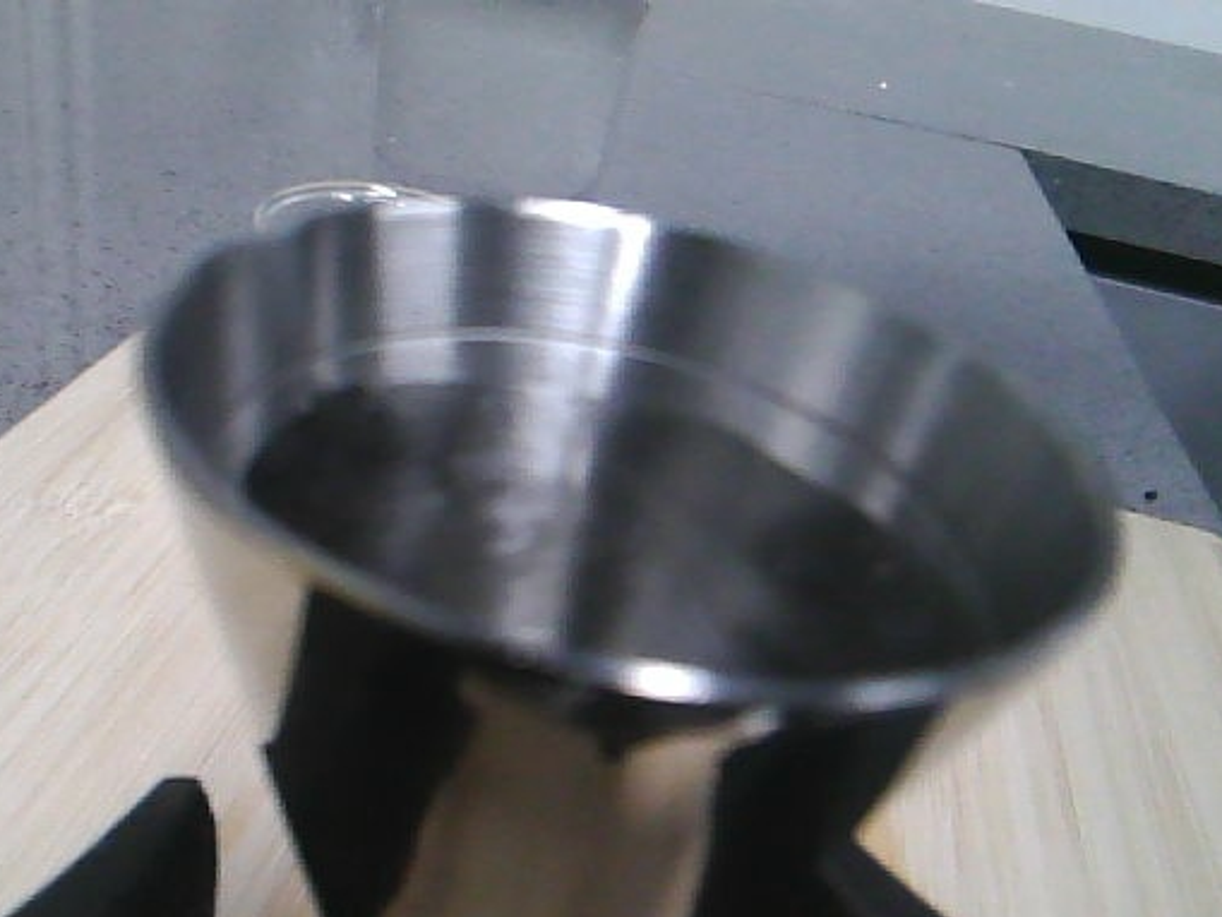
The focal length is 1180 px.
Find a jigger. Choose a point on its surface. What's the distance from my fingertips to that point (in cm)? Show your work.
Where the fingertips would meet: pixel (480, 864), depth: about 11.6 cm
Jigger: pixel (639, 534), depth: about 9.8 cm
Ahead = object depth - fingertip depth = 9.8 - 11.6 = -1.8 cm
Right of the fingertips: about 1.3 cm
Down from the fingertips: about -3.3 cm
Straight-line distance = sqrt(ahead^2 + right^2 + down^2) = sqrt((-1.8)^2 + 1.3^2 + (-3.3)^2) = 4.0 cm
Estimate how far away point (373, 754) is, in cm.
6.0
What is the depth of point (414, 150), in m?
0.516
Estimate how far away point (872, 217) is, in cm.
54.7
